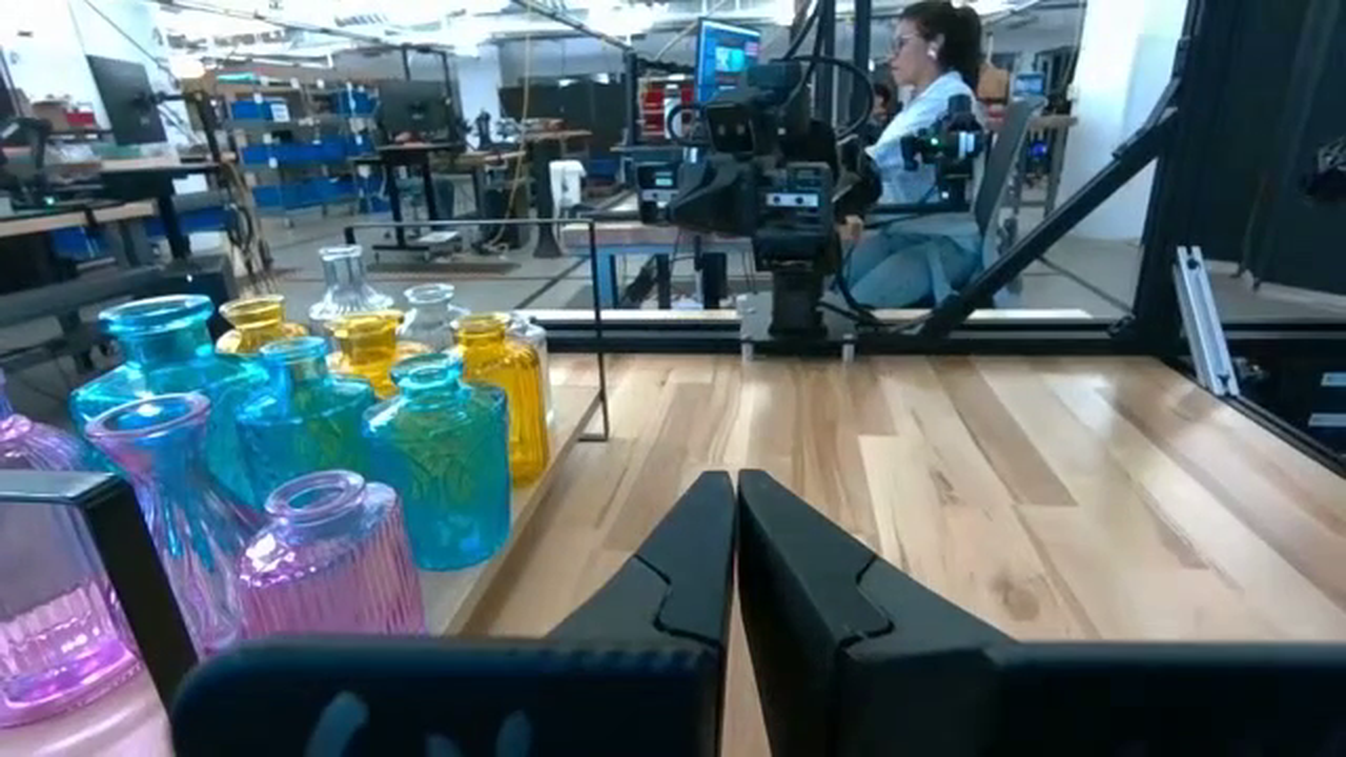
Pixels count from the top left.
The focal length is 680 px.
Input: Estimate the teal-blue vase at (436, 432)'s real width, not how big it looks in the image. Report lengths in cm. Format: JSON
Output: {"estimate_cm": 6.2}
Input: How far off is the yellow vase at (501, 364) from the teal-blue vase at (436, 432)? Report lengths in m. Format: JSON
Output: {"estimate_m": 0.093}
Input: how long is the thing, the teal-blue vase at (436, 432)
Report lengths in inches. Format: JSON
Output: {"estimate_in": 4.1}
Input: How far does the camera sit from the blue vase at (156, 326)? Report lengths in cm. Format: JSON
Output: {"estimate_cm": 31.6}
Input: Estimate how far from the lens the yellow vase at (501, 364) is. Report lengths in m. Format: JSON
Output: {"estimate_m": 0.391}
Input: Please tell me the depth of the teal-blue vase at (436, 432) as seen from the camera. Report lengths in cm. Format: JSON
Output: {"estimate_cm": 30.3}
